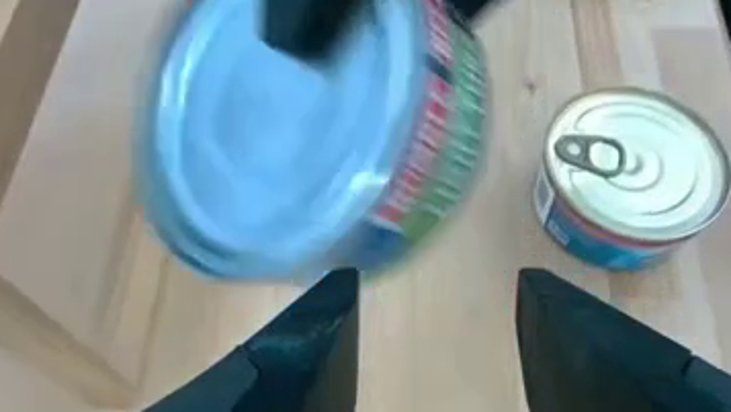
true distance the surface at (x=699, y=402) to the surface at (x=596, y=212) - 244 mm
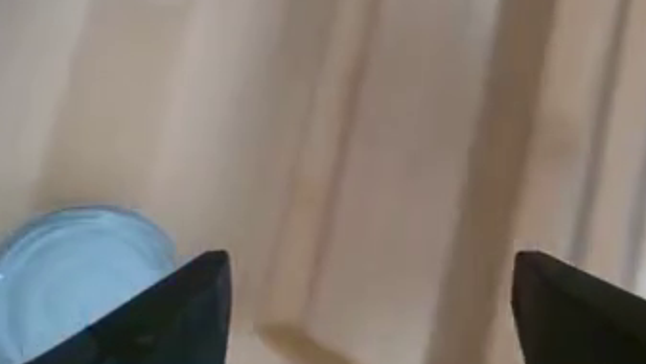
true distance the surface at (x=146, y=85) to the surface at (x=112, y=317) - 233 mm
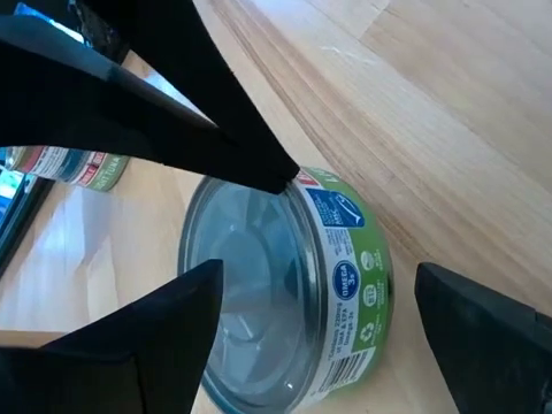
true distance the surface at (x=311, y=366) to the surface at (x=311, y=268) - 25 mm
